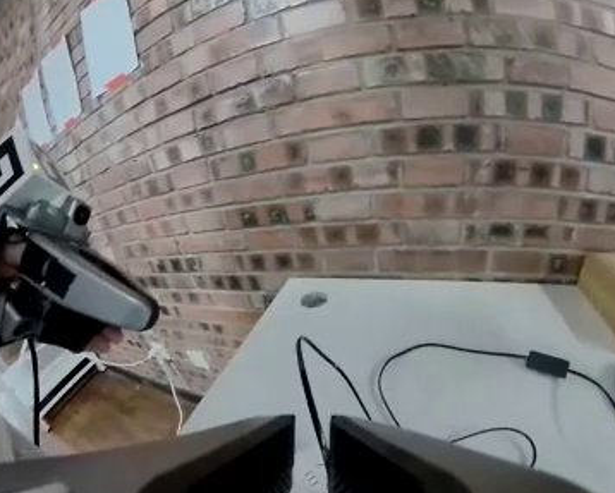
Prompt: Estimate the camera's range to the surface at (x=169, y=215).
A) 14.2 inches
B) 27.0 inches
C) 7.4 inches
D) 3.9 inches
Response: B)

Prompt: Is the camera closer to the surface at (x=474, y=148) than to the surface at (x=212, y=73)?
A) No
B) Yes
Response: B)

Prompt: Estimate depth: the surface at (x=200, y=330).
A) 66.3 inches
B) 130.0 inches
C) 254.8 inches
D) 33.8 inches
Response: D)

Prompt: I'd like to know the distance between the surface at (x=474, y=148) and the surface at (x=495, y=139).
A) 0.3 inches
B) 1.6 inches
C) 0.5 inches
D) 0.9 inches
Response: B)

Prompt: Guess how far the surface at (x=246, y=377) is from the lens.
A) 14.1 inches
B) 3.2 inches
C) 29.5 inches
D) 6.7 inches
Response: A)

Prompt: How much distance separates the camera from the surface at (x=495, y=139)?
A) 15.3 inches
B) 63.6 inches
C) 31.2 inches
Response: A)

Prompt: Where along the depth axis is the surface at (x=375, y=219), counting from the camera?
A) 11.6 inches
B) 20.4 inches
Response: B)

